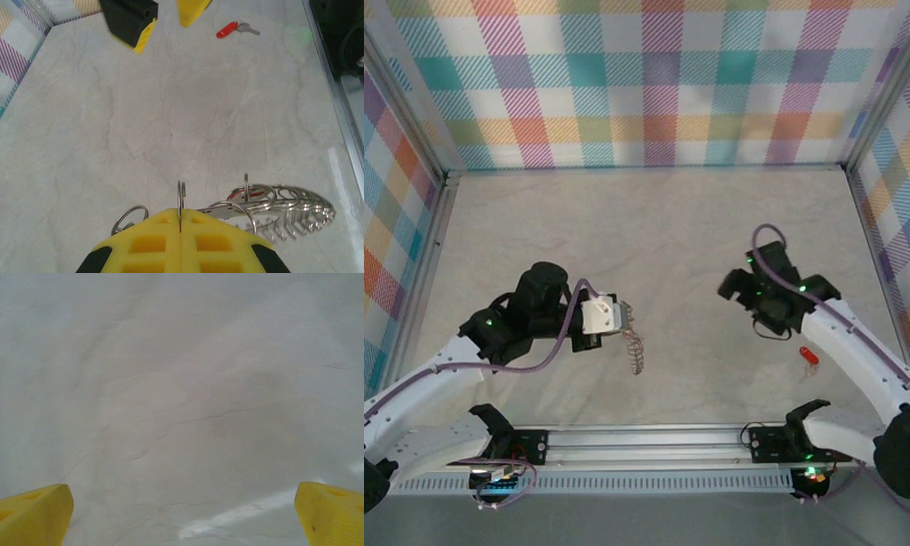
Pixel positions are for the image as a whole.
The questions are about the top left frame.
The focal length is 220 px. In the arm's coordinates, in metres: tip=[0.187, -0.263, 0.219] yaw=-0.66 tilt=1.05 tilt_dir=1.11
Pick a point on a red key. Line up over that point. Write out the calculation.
Red key: at (227, 29)
Where the gripper would land: (236, 256)
Offset right in the picture ≈ 0.039 m, ignoring height (the point only appears left of the landing spot because of the viewpoint)
Offset up in the picture ≈ 0.398 m
Picture right, in the arm's axes = (cos(yaw), sin(yaw)) = (cos(-0.66), sin(-0.66)) = (0.790, -0.613)
Picture up, in the arm's axes = (-sin(yaw), cos(yaw)) = (0.613, 0.790)
Move = offset right × picture right + offset up × picture up = 0.039 × (0.790, -0.613) + 0.398 × (0.613, 0.790) = (0.275, 0.291) m
New position = tip + move = (0.187, -0.263) + (0.275, 0.291) = (0.462, 0.028) m
Distance to move = √(0.275² + 0.291²) = 0.400 m
Lined up already (within 0.02 m)? 0.400 ≥ 0.02, so no
